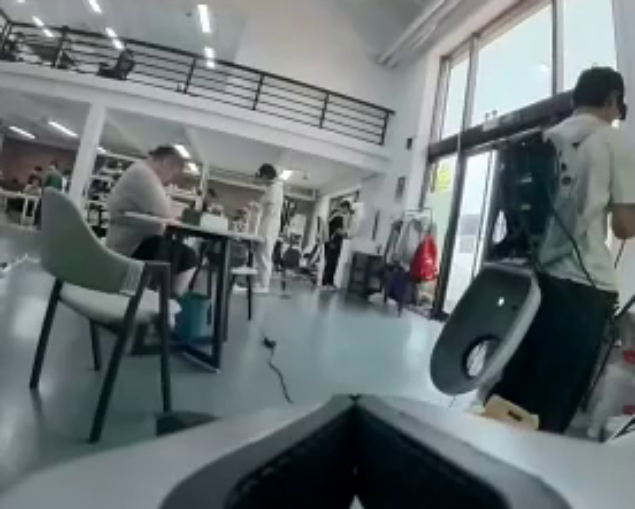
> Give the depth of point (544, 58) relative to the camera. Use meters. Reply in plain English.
Approximately 3.11 m.
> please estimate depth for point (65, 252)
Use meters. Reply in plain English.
Estimated at 0.99 m.
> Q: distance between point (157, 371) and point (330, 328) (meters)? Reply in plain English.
Looks like 1.87 m.
